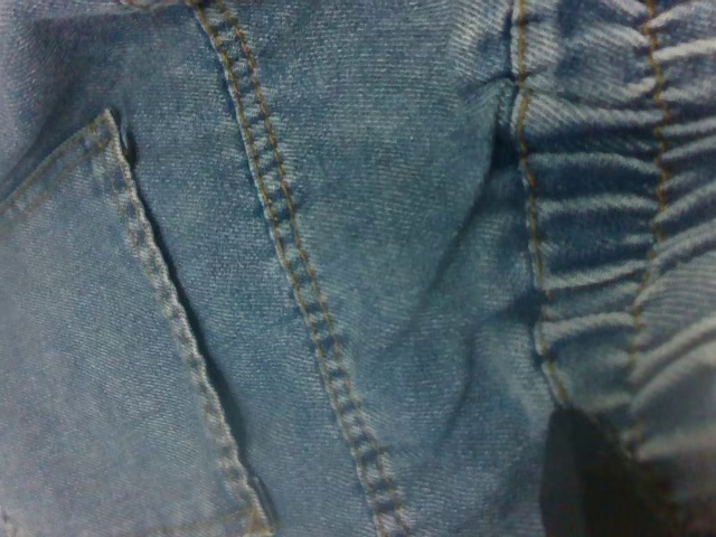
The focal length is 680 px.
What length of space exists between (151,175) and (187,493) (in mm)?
95

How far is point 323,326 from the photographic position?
0.169 m

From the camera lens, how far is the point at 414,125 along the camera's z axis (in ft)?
0.488

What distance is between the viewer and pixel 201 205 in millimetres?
180

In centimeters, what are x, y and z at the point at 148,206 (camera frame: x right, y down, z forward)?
(-5.7, -1.9, 19.0)

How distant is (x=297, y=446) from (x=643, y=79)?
120mm

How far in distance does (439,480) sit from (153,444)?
92 mm

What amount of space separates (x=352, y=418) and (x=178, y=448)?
0.207ft

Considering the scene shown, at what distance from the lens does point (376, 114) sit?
0.153 meters

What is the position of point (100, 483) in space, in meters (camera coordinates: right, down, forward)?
(-0.082, 0.068, 0.224)

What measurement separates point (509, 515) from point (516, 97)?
9.5cm

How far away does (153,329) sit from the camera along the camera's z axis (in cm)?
19.9

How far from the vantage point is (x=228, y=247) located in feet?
0.580

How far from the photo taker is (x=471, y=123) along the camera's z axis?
14.2 centimetres

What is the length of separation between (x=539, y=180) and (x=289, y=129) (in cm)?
6.1

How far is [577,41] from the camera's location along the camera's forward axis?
131mm

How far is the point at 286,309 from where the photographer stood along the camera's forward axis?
17.3 cm

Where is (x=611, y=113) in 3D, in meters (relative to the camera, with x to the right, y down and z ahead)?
(0.049, -0.031, 0.131)
